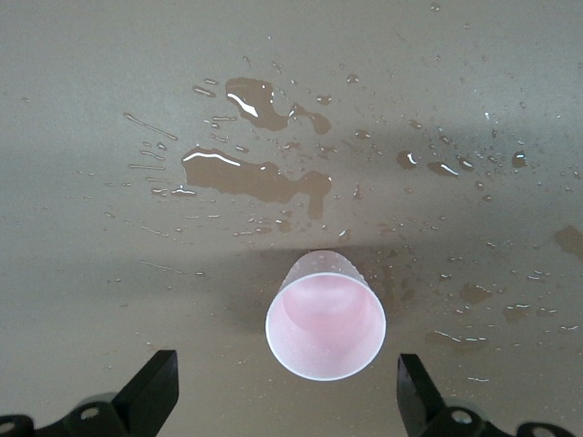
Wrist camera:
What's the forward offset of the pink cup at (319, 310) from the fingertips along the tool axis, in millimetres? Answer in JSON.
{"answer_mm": 155}
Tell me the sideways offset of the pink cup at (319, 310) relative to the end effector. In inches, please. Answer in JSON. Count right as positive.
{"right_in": 0.6}
